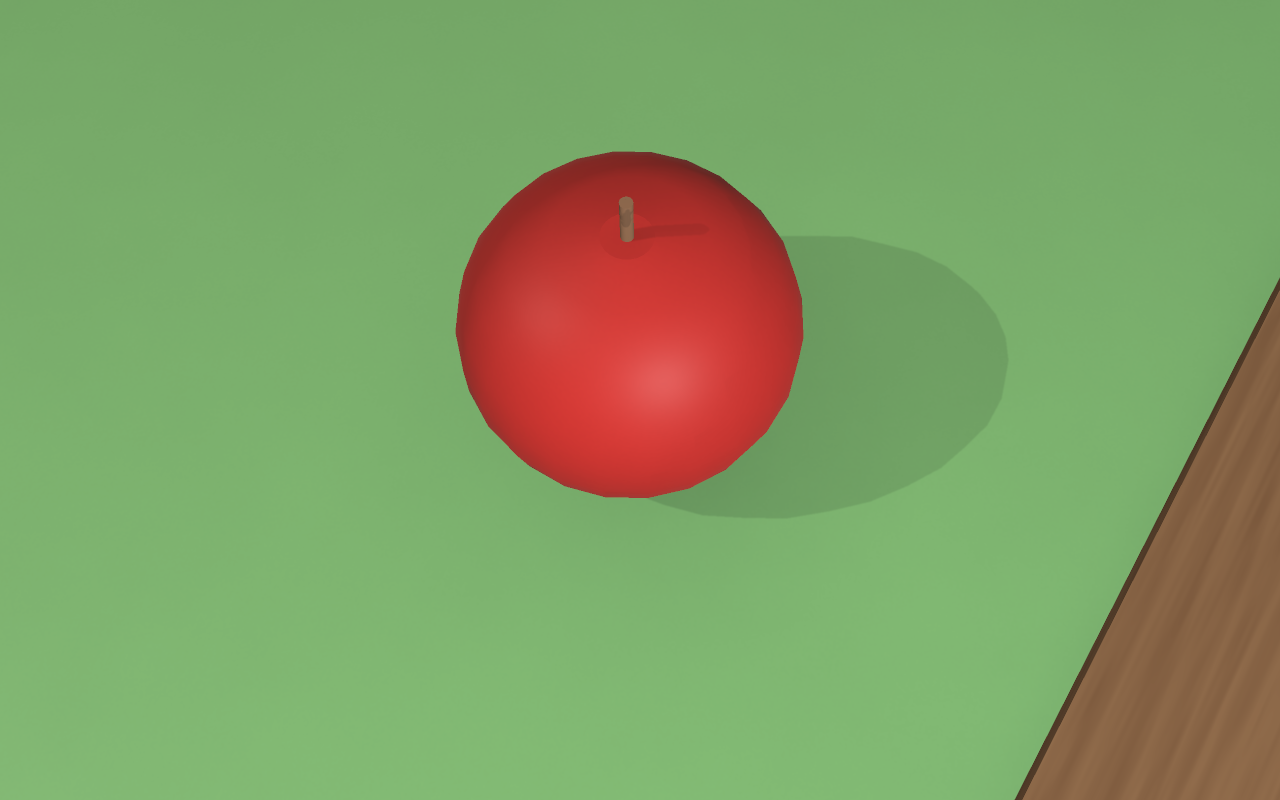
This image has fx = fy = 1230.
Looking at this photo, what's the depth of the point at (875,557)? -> 0.260m.
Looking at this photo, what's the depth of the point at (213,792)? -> 0.240m.
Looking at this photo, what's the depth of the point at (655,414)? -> 0.219m.
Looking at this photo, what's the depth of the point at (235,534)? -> 0.263m.
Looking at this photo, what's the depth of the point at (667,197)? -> 0.225m.
